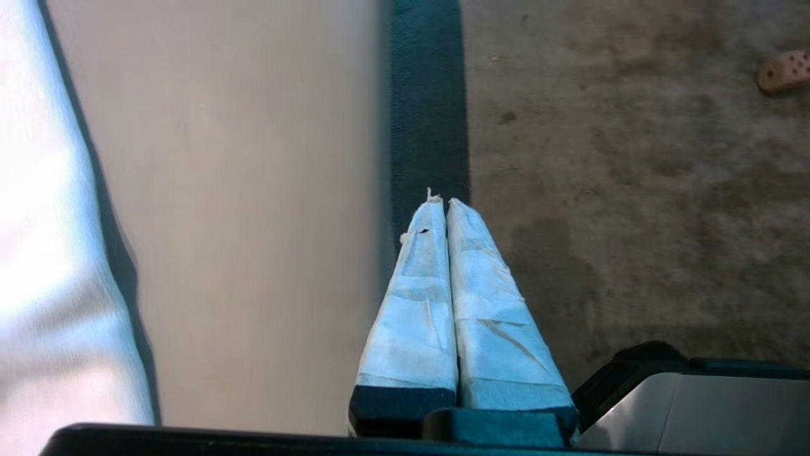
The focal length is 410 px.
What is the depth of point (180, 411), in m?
0.211
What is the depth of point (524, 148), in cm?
69.2
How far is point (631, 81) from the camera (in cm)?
70.3
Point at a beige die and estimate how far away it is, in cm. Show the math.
Pixel: (784, 71)
Opposite edges: (779, 53), (790, 90)
Size in pixels = sqrt((790 - 779)^2 + (90 - 53)^2) = 39 px
Real size ≈ 6.1 cm
Depth = focal length * real size / size in pixels = 410 * 6.1 / 39 = 64.1 cm
